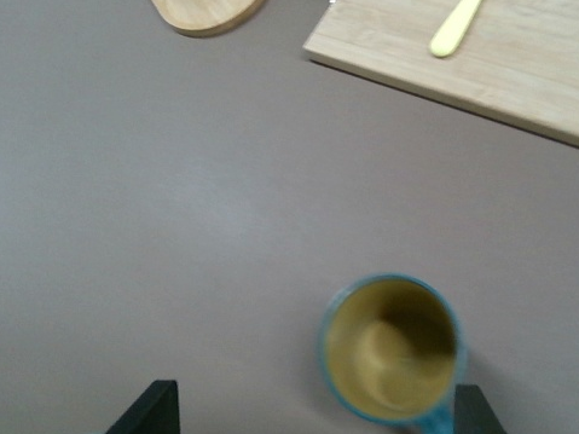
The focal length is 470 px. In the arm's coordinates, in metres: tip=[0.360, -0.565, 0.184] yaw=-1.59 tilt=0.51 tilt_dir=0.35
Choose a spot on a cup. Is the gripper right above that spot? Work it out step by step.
Cup: pixel (393, 353)
Where the gripper would land: (365, 412)
Offset right in the picture ≈ 0.006 m
Offset up in the picture ≈ 0.043 m
Picture right, in the arm's axes = (cos(yaw), sin(yaw)) = (cos(-1.59), sin(-1.59)) = (-0.019, -1.000)
Picture up, in the arm's axes = (-sin(yaw), cos(yaw)) = (1.000, -0.019)
Move = offset right × picture right + offset up × picture up = 0.006 × (-0.019, -1.000) + 0.043 × (1.000, -0.019) = (0.043, -0.007) m
Target = tip + move = (0.360, -0.565) + (0.043, -0.007) = (0.403, -0.572) m
Distance to move = √(0.043² + (-0.007)²) = 0.044 m
Lined up (within 0.02 m)? 0.044 ≥ 0.02, so no
